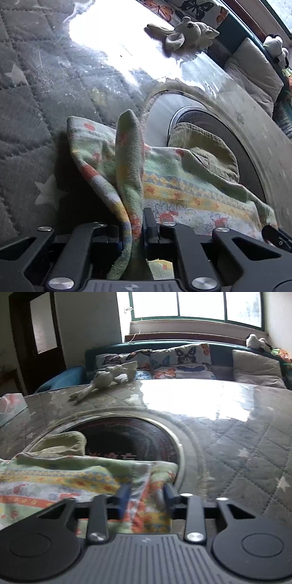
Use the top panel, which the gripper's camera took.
camera range to the surface at (104, 19):
12.3 inches
range to the pastel patterned cloth located at (184, 185):
8.1 inches
the surface at (179, 286) depth value:
2.3 inches
true distance the pastel patterned cloth located at (184, 185) to the surface at (47, 85):
5.7 inches
